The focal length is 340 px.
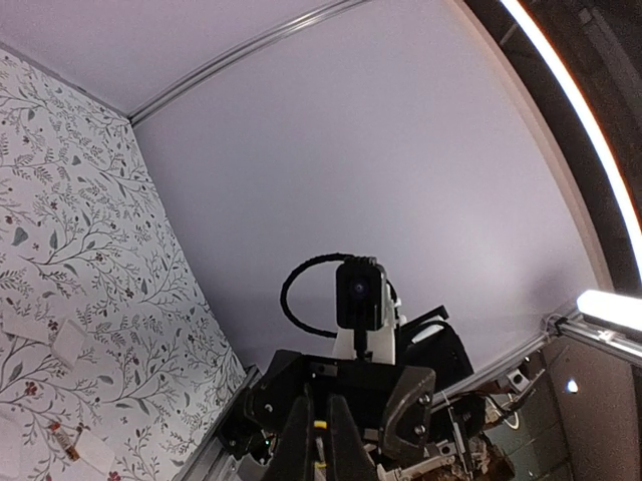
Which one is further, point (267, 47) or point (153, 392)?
point (267, 47)

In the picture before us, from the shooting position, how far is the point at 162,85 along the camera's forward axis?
777mm

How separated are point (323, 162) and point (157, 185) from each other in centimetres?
43.1

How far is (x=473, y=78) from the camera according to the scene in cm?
77.5

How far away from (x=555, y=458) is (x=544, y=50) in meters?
4.681

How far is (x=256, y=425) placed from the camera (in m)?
0.565

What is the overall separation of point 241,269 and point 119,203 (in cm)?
32.7

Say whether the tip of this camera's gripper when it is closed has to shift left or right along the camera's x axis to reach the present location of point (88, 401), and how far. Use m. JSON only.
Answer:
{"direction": "left", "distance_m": 0.259}

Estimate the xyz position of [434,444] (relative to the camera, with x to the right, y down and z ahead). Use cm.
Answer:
(32.8, 58.7, 80.6)

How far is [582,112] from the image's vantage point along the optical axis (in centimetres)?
148.2

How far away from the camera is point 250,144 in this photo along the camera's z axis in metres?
0.806

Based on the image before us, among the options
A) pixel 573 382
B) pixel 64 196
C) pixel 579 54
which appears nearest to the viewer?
pixel 64 196

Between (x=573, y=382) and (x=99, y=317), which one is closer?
(x=99, y=317)

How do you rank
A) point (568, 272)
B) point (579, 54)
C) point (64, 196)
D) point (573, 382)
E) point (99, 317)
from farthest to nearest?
point (573, 382) > point (579, 54) > point (568, 272) > point (64, 196) > point (99, 317)

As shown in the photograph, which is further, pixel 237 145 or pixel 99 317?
pixel 237 145

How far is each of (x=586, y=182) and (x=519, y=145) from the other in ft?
6.561

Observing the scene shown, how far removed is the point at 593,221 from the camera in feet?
6.914

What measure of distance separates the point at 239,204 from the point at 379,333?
60.1cm

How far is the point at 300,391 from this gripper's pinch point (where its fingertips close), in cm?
15.6

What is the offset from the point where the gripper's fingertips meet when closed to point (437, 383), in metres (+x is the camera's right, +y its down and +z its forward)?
(0.112, 0.087, 0.197)

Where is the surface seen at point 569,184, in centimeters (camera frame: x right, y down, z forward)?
(188.3, -38.6, 208.1)

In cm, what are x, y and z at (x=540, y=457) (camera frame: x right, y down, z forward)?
(285.4, 285.0, 312.7)

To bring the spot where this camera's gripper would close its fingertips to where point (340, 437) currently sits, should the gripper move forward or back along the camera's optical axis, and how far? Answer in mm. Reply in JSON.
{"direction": "back", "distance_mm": 24}

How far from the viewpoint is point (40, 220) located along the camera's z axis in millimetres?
347

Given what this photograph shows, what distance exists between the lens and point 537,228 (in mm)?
752

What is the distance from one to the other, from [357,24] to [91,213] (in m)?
0.787

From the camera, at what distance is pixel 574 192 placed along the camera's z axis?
207.7cm
